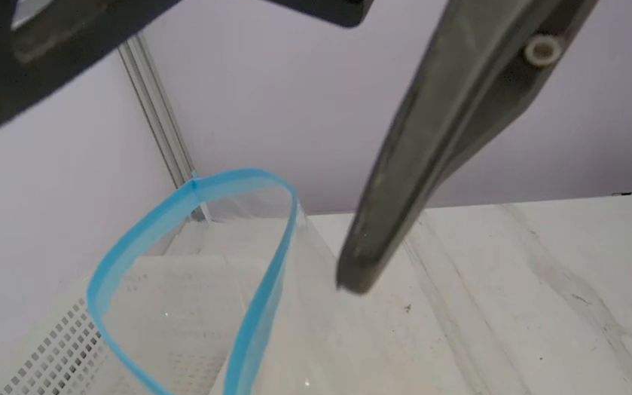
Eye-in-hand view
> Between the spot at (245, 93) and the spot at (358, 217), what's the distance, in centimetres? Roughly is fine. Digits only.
74
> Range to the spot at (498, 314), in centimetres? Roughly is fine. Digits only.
53
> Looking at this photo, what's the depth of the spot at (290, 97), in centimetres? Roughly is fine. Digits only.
77
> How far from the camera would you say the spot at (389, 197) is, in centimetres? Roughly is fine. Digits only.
7
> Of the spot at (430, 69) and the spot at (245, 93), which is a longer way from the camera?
spot at (245, 93)
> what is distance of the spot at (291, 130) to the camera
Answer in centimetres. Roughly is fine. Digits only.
80
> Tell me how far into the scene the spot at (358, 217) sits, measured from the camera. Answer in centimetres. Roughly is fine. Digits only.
7
